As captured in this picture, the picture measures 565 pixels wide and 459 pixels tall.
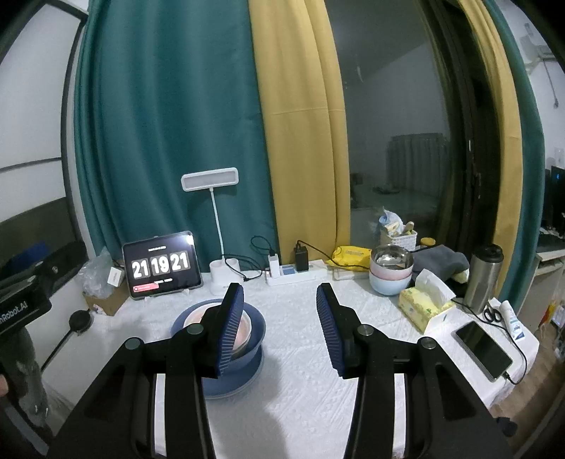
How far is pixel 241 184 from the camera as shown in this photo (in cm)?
62.5

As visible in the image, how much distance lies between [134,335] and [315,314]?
0.467 m

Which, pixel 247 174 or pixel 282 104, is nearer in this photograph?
pixel 282 104

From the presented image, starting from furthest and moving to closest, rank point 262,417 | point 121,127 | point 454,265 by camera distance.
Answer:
point 121,127, point 454,265, point 262,417

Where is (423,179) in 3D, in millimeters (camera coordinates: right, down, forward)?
(824, -297, 1031)

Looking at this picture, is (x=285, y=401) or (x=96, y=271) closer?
(x=285, y=401)

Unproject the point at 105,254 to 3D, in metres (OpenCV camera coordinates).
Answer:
(-0.530, 0.071, 0.504)

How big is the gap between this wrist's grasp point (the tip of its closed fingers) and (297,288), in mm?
493

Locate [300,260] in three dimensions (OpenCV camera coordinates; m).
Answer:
(0.060, 0.088, 0.636)

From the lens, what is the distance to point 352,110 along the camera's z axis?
82.0cm

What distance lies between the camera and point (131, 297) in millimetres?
541

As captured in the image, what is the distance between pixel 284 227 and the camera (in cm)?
65.5

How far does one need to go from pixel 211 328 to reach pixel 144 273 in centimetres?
63.9

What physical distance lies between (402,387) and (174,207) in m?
0.756

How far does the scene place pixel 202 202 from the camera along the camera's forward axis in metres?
0.625

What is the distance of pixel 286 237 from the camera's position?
0.669 meters

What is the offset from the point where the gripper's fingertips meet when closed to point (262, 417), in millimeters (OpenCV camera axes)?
(-28, 259, 121)

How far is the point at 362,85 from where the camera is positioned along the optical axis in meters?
0.788

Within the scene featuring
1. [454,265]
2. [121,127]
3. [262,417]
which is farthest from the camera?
[121,127]

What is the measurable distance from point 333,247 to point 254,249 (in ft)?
0.831

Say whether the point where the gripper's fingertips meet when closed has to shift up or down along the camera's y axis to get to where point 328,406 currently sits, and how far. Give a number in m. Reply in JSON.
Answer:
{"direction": "down", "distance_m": 0.244}

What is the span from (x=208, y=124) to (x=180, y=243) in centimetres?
37.1

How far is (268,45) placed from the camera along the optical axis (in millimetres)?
432

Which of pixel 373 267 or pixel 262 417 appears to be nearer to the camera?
pixel 262 417

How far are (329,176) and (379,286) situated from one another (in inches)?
12.78

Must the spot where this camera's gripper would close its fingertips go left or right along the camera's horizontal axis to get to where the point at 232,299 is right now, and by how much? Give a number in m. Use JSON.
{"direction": "left", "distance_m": 0.023}

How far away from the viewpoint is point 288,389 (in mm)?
301
